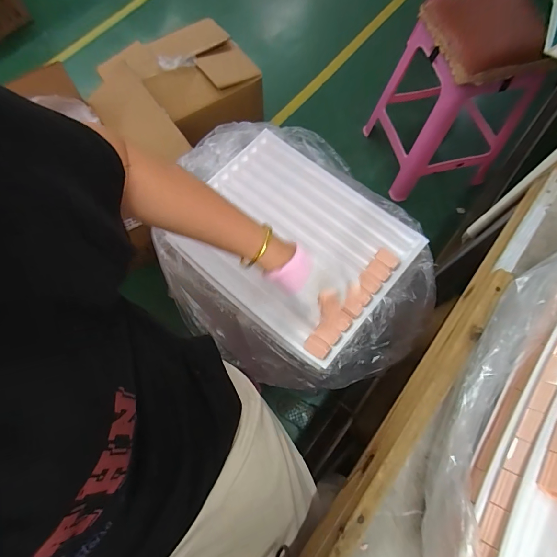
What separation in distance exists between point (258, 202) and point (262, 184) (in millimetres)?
38

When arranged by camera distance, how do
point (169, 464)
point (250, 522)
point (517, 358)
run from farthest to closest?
point (250, 522)
point (517, 358)
point (169, 464)

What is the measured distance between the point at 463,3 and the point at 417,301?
2.747ft

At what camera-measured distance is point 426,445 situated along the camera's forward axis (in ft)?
1.193

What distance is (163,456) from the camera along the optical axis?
28.1 cm

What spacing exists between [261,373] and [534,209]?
0.529 m

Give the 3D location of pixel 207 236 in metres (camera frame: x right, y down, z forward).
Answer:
(-0.083, -0.048, 0.384)

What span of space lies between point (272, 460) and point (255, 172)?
0.512 meters

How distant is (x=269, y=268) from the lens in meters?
0.400

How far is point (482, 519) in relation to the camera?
279mm

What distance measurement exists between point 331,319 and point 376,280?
0.109m

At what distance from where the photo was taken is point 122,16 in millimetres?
1662

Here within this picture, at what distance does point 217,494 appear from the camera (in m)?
0.391

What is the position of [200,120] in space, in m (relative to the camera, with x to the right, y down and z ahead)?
(-0.238, -0.481, 1.029)

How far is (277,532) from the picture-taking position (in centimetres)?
41.5

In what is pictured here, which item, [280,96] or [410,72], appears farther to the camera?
[280,96]

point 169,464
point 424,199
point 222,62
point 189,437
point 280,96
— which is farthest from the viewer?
point 280,96

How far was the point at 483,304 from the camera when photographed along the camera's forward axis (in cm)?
39.8

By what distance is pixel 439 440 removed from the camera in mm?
359

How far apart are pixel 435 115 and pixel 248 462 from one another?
99.7 cm

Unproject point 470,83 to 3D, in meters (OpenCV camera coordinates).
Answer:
(0.463, -0.471, 0.833)

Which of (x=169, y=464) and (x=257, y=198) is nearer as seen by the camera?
(x=169, y=464)

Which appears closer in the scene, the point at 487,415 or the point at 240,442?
the point at 487,415
